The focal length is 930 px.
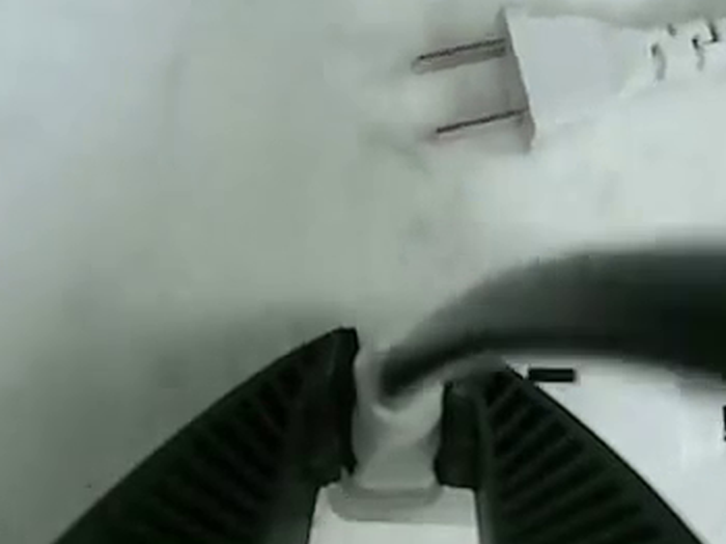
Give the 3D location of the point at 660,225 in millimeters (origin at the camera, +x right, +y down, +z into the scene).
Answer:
(49, -8, 150)

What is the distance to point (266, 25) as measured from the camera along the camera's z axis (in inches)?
6.18

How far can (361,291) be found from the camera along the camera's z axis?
0.149m

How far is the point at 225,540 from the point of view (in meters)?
0.097

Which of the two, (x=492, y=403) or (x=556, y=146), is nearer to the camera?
(x=492, y=403)

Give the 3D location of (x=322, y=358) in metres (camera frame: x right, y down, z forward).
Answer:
(-0.005, 0.012, 0.128)

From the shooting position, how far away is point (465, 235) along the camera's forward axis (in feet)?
0.494

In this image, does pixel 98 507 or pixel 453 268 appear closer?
pixel 98 507

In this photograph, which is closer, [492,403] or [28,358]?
[492,403]

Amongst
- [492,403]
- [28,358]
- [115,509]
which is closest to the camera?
[115,509]

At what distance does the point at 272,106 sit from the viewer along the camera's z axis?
0.155 meters

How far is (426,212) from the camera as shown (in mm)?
151

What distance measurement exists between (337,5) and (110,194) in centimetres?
4.8

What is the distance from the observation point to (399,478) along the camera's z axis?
0.420 ft

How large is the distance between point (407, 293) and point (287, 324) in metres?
0.020

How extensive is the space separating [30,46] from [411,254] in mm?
71

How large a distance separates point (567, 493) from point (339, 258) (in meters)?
0.061

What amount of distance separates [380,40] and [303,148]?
23 millimetres

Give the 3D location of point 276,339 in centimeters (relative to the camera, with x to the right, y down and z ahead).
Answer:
(-1.3, 1.1, 14.9)

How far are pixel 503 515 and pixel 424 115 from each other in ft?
0.244

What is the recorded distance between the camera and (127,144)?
0.154m

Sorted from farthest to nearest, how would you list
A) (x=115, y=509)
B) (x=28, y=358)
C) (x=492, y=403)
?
(x=28, y=358) → (x=492, y=403) → (x=115, y=509)

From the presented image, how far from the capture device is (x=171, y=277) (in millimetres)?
151
